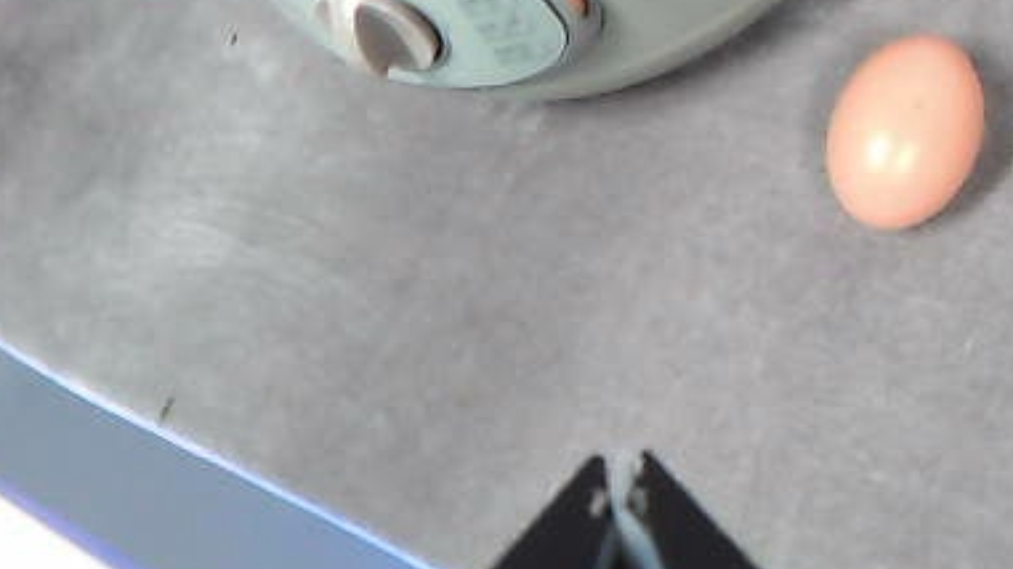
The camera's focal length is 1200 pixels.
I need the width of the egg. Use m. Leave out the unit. 0.043
